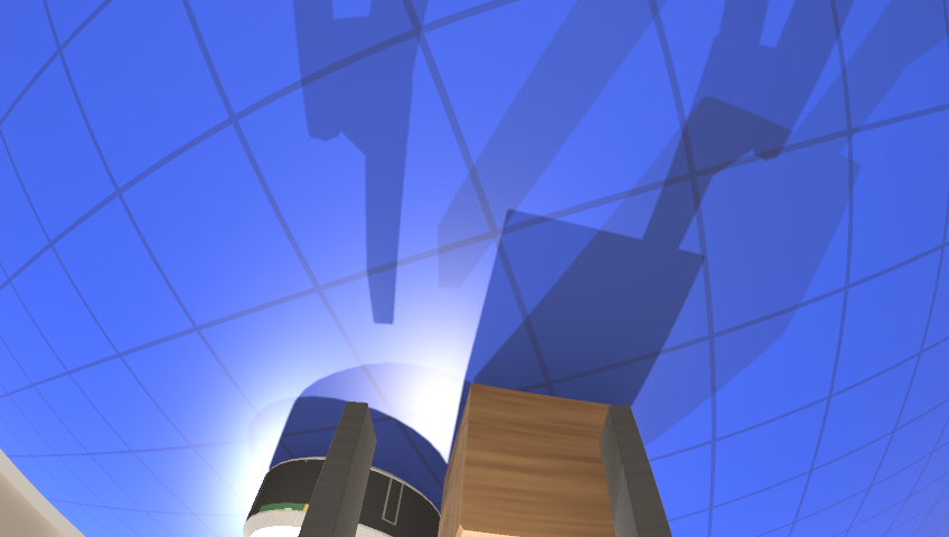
- forward distance from fingertips along the approach axis to the surface at (753, 384): 2.3 cm.
- the block left-right relation to gripper: Right.
- the surface at (77, 376) side relative to gripper (left/right): Left.
- the surface at (77, 376) distance from lens: 16.7 cm.
- the surface at (884, 115) horizontal side vs hand: Right.
- fingers to the surface at (884, 115) forward along the gripper's pointing direction: 2.7 cm.
